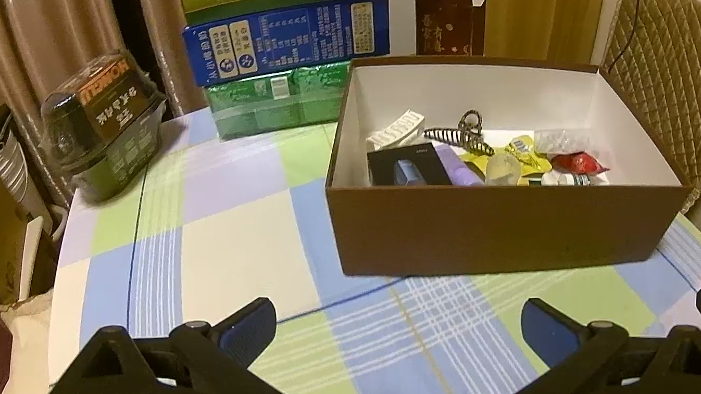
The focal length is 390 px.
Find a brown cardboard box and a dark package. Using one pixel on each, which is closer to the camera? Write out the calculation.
Brown cardboard box: at (387, 230), depth ≈ 33.2 cm
Dark package: at (416, 164), depth ≈ 43.2 cm
Compare the depths: 33.2 < 43.2
Closer to the camera: brown cardboard box
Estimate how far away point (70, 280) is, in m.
0.36
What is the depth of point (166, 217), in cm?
44.6
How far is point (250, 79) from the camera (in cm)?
49.7
